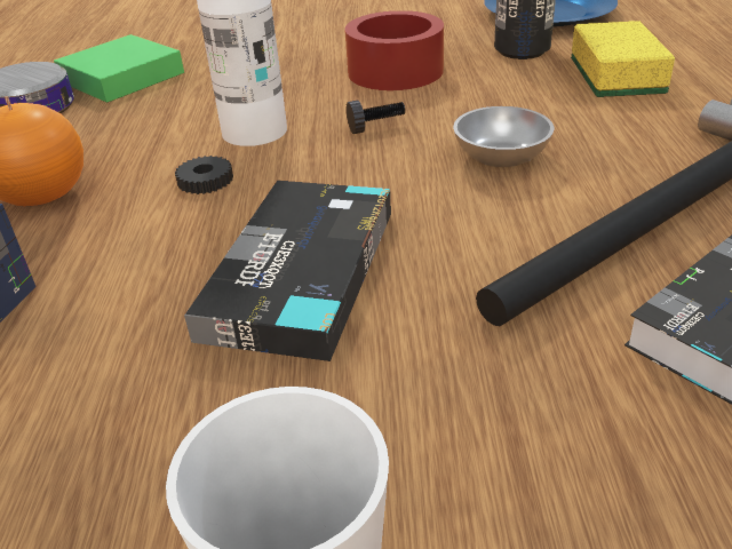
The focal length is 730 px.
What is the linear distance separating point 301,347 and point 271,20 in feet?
1.046

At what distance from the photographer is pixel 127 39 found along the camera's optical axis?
82.6cm

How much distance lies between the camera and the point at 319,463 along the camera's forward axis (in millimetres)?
269

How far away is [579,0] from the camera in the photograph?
0.912 m

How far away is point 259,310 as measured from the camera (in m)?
0.427

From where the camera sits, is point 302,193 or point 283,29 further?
point 283,29

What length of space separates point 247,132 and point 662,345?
39.6cm

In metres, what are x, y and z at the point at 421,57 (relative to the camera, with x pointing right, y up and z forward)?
(0.054, 0.213, 0.719)

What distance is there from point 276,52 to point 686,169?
1.126 ft

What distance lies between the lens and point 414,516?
33.7 centimetres

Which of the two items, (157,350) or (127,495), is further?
(157,350)

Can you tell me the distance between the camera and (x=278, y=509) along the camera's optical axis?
11.06 inches

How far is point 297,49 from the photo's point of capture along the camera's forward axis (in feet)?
2.767

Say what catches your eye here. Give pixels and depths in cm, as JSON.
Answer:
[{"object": "sponge", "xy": [621, 58], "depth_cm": 67.3}, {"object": "bowl", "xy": [502, 134], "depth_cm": 62.6}, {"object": "box", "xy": [293, 271], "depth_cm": 45.6}]

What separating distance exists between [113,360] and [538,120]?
384 mm

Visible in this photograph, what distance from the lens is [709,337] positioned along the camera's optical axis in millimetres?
387

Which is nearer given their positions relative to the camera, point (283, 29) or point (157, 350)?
point (157, 350)

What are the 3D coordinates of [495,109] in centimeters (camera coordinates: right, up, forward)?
(11.0, 14.1, 62.3)
